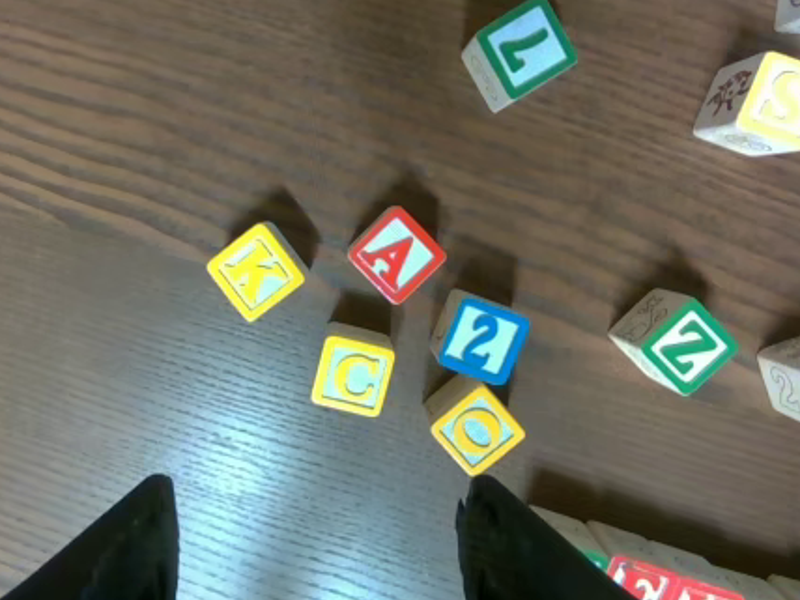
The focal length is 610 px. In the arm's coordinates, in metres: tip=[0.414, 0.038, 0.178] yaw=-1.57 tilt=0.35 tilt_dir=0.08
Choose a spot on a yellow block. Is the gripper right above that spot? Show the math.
Yellow block: at (477, 428)
Spot straight below the gripper: (321, 332)
Offset right in the picture ≈ 0.065 m
Offset up in the picture ≈ -0.038 m
Picture right, in the arm's axes = (cos(yaw), sin(yaw)) = (cos(-1.57), sin(-1.57)) = (0.001, -1.000)
Picture up, in the arm's axes = (-sin(yaw), cos(yaw)) = (1.000, 0.001)
Move = offset right · picture right + offset up · picture up = 0.065 · (0.001, -1.000) + (-0.038) · (1.000, 0.001) = (-0.038, -0.065) m
New position = tip + move = (0.414, 0.038) + (-0.038, -0.065) = (0.376, -0.027) m
Distance to move = √((-0.038)² + (-0.065)²) = 0.075 m
Lined up (within 0.02 m)? 0.075 ≥ 0.02, so no
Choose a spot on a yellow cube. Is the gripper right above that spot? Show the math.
Yellow cube: at (257, 268)
Spot straight below the gripper: (321, 332)
Offset right in the picture ≈ -0.026 m
Offset up in the picture ≈ 0.028 m
Picture right, in the arm's axes = (cos(yaw), sin(yaw)) = (cos(-1.57), sin(-1.57)) = (0.001, -1.000)
Picture up, in the arm's axes = (-sin(yaw), cos(yaw)) = (1.000, 0.001)
Move = offset right · picture right + offset up · picture up = -0.026 · (0.001, -1.000) + 0.028 · (1.000, 0.001) = (0.028, 0.026) m
New position = tip + move = (0.414, 0.038) + (0.028, 0.026) = (0.442, 0.064) m
Distance to move = √(0.028² + 0.026²) = 0.038 m
Lined up (within 0.02 m)? 0.038 ≥ 0.02, so no
